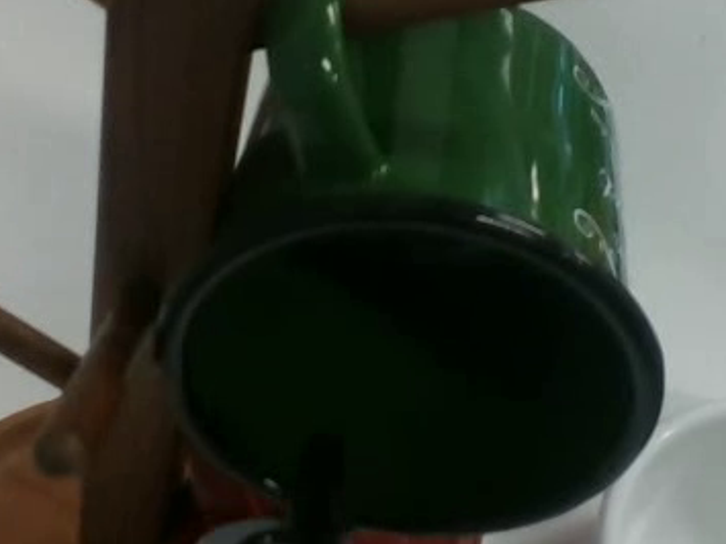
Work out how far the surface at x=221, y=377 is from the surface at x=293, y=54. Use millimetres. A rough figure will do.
It's about 79 millimeters.

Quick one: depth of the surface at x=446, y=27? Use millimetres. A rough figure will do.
I'd estimate 230 millimeters.

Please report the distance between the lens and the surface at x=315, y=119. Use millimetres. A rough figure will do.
Roughly 197 millimeters from the viewpoint.

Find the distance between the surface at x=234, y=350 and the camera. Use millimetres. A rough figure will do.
Depth: 250 millimeters.

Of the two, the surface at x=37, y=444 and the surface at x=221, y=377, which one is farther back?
The surface at x=221, y=377, I'd say.

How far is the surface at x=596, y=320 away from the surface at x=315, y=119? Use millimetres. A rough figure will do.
approx 59 millimeters

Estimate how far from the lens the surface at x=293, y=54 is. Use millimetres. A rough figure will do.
Roughly 194 millimeters from the viewpoint.

